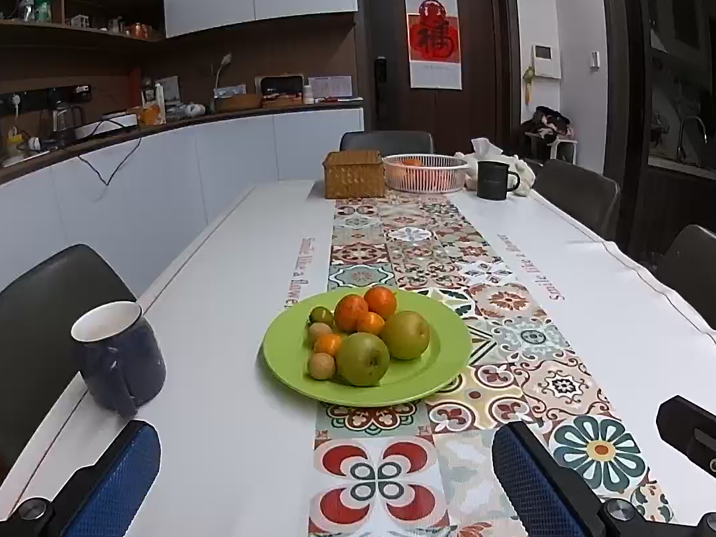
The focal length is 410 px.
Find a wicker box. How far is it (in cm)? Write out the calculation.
Position in the image: (350, 171)
Endpoints: (325, 175), (384, 173)
Apparent size = √((384 - 325)² + (175 - 173)²) = 59 px
True size ≈ 15.5 cm
Depth = focal length · true size / apparent size = 410 · 15.5 / 59 = 107.7 cm
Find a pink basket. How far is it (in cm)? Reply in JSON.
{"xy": [442, 175], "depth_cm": 101.7}
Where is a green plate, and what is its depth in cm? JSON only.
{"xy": [409, 380], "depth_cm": 37.9}
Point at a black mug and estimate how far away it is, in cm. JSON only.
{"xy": [493, 175], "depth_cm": 96.3}
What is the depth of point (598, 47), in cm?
142.2
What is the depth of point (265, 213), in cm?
97.4
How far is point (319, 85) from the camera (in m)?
2.05
